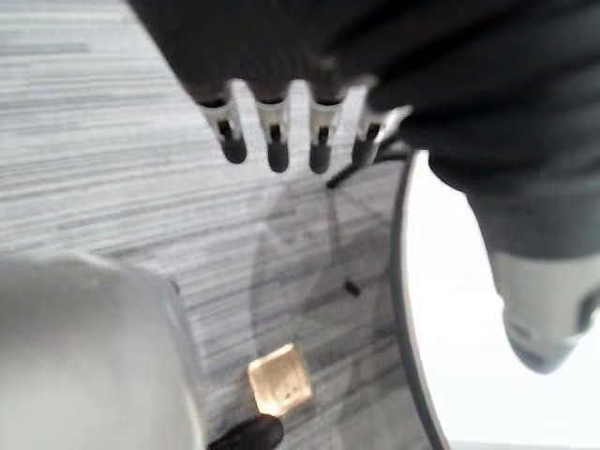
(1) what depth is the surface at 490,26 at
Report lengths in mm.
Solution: roughly 42 millimeters
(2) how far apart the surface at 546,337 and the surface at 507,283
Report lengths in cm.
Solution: roughly 5.3 centimeters
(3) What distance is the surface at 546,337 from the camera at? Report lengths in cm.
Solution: roughly 16.5 centimeters
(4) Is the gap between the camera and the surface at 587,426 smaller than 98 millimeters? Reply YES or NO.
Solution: NO
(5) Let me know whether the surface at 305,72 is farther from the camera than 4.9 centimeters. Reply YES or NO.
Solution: YES
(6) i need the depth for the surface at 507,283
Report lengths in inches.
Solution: roughly 5.8 inches
